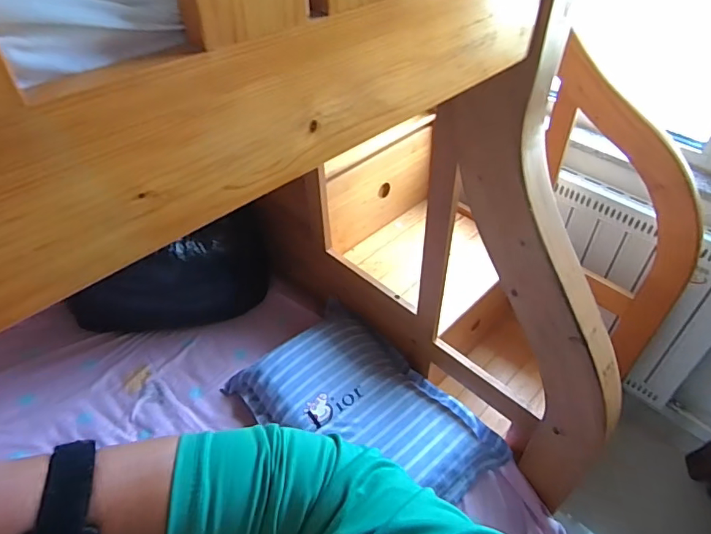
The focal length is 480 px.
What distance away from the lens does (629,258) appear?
1.25 m

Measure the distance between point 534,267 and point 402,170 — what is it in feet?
2.35

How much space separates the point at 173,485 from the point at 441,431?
865 millimetres

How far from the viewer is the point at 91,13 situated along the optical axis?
0.26 metres

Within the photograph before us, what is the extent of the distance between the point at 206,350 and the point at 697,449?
1.52m

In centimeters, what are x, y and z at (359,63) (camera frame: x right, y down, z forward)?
(0.4, -16.0, 37.5)

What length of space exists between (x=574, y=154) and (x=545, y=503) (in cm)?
91.7

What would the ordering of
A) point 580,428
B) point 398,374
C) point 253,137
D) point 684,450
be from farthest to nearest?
1. point 684,450
2. point 398,374
3. point 580,428
4. point 253,137

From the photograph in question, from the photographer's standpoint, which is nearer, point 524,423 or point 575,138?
point 524,423

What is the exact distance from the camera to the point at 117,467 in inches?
10.93

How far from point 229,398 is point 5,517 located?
41.56 inches

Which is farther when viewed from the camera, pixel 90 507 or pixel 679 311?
pixel 679 311

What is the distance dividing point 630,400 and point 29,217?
168.3 cm

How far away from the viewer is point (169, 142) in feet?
0.98

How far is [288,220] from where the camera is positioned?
145.0 centimetres

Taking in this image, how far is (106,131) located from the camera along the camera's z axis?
27.1 centimetres

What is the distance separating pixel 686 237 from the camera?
39.47 inches

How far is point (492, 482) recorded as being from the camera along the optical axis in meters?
1.07

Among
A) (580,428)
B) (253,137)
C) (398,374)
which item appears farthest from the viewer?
(398,374)

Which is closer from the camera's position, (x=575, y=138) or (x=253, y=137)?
(x=253, y=137)

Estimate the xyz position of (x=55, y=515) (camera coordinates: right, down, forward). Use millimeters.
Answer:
(-153, 127, 257)

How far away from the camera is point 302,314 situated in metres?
1.47

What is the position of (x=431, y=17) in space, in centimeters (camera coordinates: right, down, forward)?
(6.5, -21.2, 40.1)
